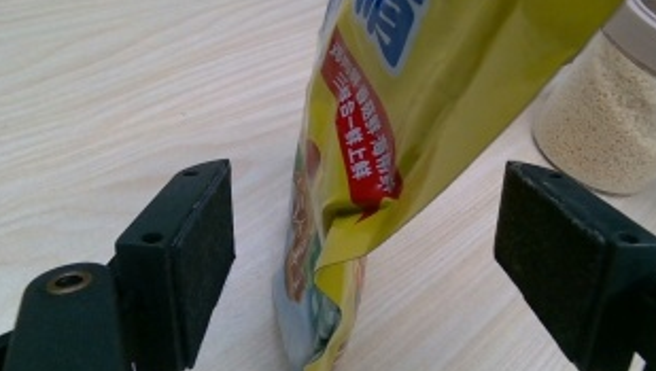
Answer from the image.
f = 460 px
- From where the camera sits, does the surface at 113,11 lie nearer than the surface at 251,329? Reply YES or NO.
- NO
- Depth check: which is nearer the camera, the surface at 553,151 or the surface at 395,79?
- The surface at 395,79
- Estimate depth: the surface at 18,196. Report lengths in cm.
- 19.5 cm
